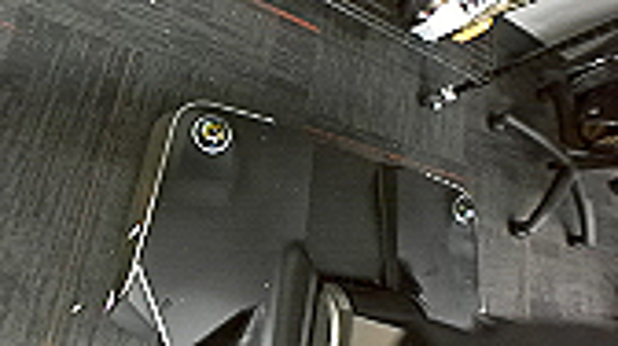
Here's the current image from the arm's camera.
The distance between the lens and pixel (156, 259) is 16 inches.
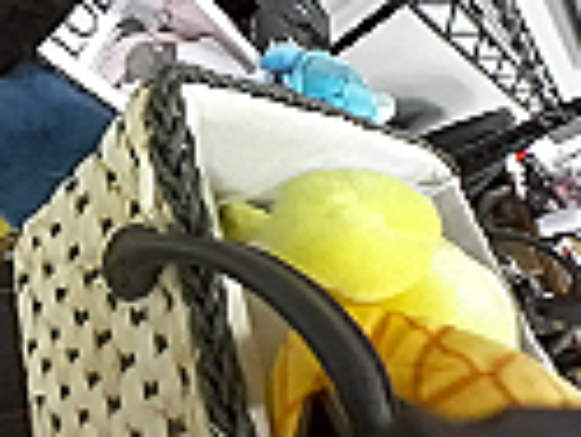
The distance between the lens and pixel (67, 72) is 15 inches.
